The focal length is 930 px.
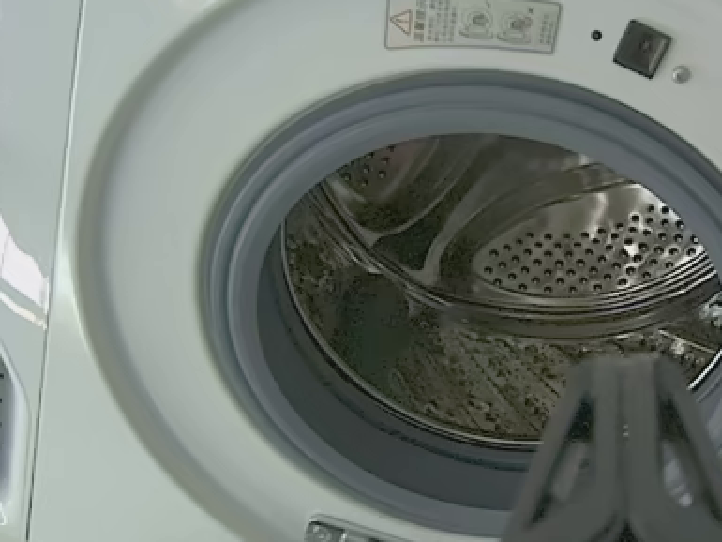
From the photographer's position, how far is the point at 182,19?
46.1 centimetres

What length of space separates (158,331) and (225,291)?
57 millimetres

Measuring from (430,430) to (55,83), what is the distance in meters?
0.33

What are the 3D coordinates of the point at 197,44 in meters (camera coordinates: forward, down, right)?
(0.477, -0.106, -0.073)

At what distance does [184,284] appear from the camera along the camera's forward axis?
575mm

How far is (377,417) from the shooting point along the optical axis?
2.207 ft

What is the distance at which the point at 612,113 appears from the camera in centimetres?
44.8

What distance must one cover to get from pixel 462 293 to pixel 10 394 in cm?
48.0

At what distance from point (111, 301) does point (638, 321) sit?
568 millimetres

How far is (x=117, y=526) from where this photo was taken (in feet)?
2.24

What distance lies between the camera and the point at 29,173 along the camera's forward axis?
53.6cm

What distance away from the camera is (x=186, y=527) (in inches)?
26.47

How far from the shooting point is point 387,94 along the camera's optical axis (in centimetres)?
47.2

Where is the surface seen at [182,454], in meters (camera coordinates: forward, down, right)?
(0.658, 0.122, -0.114)

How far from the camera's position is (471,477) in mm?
662

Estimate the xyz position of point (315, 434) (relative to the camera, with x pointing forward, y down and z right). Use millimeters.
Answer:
(630, 107, -28)
